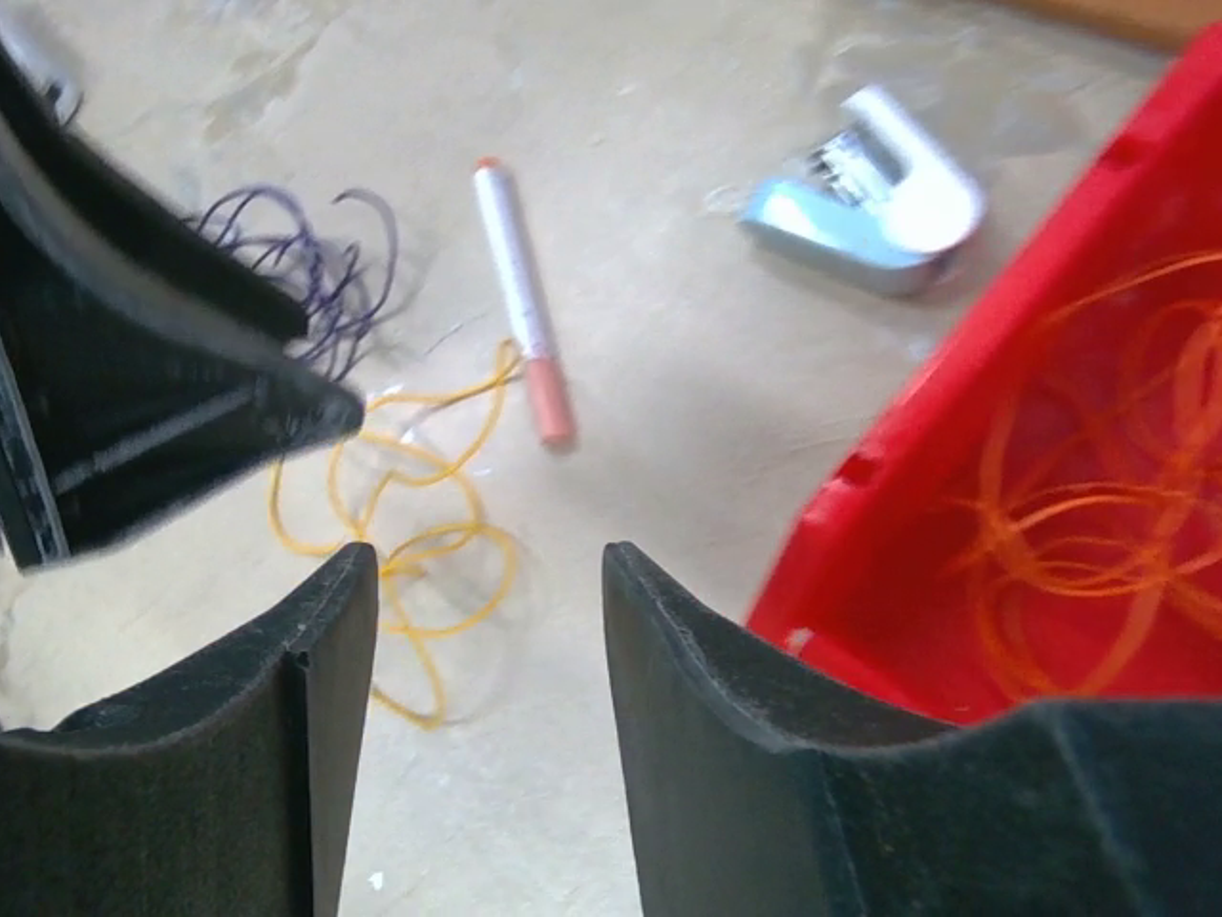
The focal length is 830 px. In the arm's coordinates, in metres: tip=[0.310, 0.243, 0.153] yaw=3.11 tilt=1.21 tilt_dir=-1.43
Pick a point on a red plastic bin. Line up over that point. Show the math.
Red plastic bin: pixel (1180, 191)
Where the gripper would land: (669, 624)
Gap right in the image: about 0.139 m
Gap up in the image: about 0.089 m
Image right, in the arm's axes = (cos(yaw), sin(yaw)) = (cos(3.11), sin(3.11)) = (-1.000, 0.032)
Image up, in the arm's axes = (-sin(yaw), cos(yaw)) = (-0.032, -1.000)
Move = gap right * image right + gap up * image up = 0.139 * (-1.000, 0.032) + 0.089 * (-0.032, -1.000) = (-0.142, -0.085) m
Target = tip + move = (0.310, 0.243) + (-0.142, -0.085) = (0.168, 0.158) m
Distance to move = sqrt((-0.142)^2 + (-0.085)^2) = 0.165 m
Lined up to begin with (within 0.02 m)? 0.165 >= 0.02, so no
